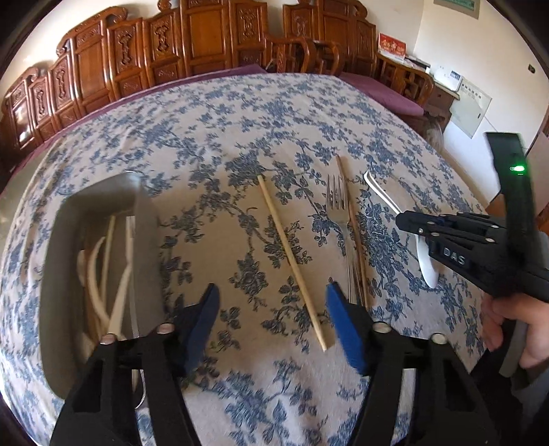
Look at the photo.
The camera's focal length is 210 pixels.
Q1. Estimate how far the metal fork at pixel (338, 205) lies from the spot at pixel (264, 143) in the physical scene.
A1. Around 14.4 centimeters.

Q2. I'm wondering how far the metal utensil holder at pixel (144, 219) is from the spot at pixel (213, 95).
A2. Looks like 39.3 centimeters.

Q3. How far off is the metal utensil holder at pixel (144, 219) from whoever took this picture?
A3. Roughly 15.8 centimeters from the viewpoint.

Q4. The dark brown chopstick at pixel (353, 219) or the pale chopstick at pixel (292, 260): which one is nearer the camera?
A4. The pale chopstick is the nearer one.

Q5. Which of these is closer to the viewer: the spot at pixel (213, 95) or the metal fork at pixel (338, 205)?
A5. The metal fork at pixel (338, 205) is closer.

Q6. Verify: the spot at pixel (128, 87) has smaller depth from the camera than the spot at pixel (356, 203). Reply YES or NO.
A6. NO

